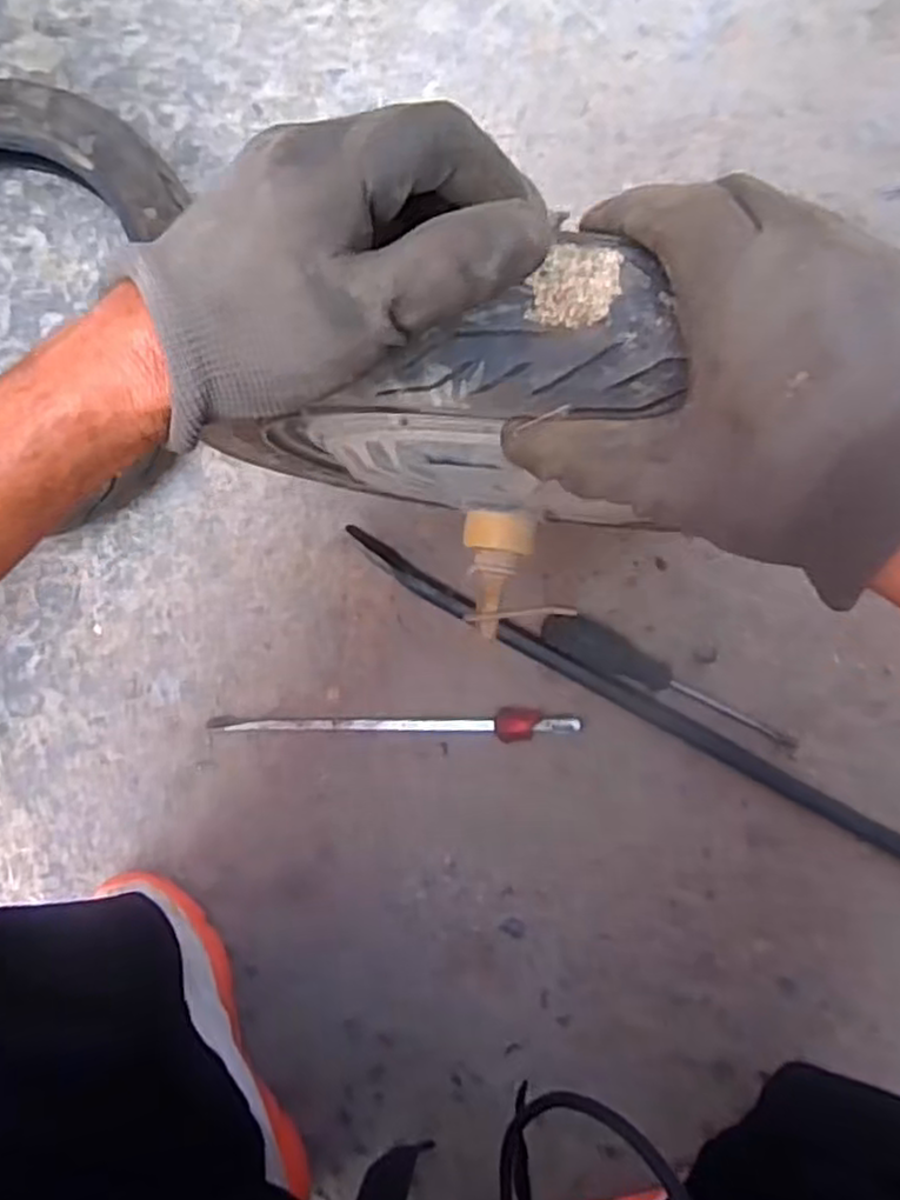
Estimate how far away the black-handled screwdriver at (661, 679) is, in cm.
58.6
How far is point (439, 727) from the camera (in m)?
0.60
